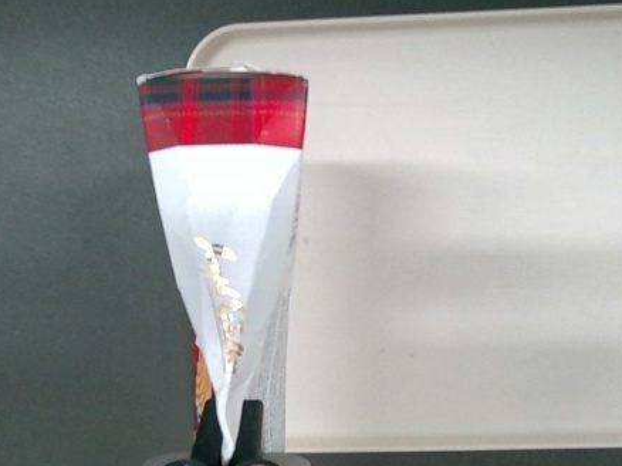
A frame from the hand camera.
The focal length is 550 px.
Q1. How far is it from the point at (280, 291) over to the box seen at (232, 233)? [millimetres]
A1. 20 mm

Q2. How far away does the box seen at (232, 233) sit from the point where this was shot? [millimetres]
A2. 140 mm

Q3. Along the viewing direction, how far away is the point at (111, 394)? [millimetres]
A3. 352 mm

